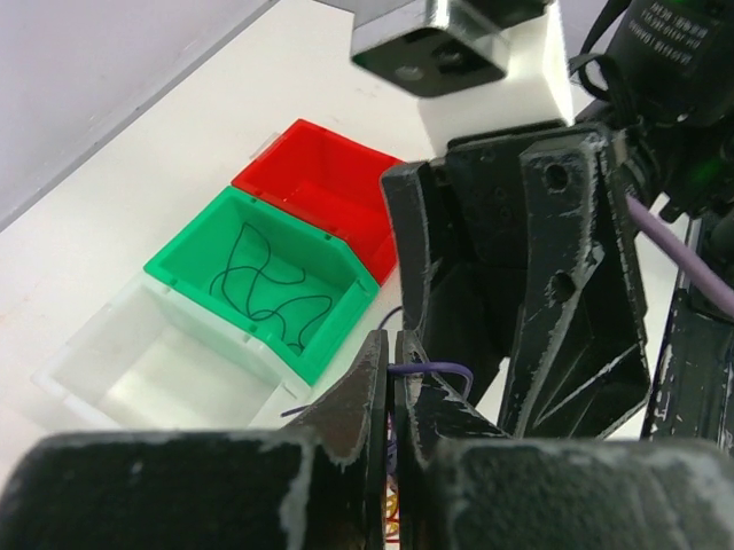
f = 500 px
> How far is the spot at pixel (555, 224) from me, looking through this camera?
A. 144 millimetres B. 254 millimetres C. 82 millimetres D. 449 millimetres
A. 144 millimetres
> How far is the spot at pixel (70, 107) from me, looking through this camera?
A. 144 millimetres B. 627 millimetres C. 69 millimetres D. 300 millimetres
B. 627 millimetres
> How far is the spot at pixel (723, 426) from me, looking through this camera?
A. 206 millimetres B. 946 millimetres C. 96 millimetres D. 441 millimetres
D. 441 millimetres
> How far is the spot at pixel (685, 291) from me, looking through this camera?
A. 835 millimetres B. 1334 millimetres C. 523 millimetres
C. 523 millimetres
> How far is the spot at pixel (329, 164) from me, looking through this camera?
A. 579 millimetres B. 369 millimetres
A. 579 millimetres
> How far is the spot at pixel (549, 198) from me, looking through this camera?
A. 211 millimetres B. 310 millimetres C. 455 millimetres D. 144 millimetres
D. 144 millimetres
